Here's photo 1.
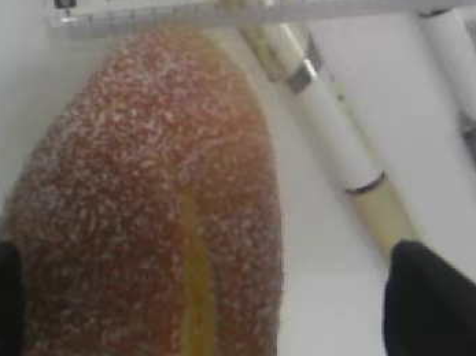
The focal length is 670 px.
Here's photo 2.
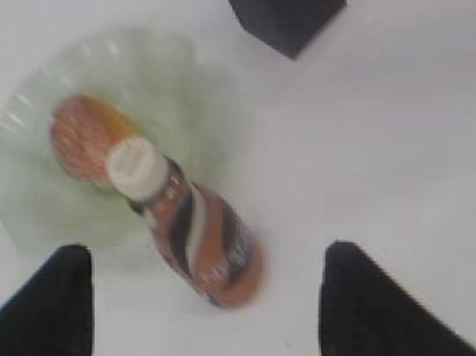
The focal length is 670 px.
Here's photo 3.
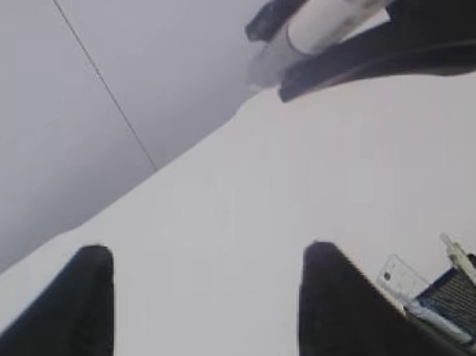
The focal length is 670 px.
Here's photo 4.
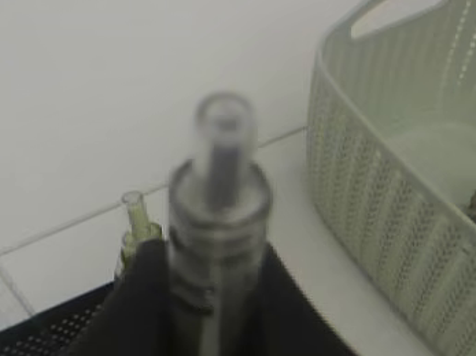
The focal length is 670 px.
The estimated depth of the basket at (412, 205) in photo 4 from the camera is 25 cm.
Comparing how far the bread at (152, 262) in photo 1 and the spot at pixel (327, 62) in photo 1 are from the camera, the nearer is the bread at (152, 262) in photo 1.
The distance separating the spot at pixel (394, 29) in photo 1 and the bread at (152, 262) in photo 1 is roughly 9 cm.
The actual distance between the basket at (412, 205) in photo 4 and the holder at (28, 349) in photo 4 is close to 15 cm.
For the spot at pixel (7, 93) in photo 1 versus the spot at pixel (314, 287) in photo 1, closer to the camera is the spot at pixel (7, 93) in photo 1.
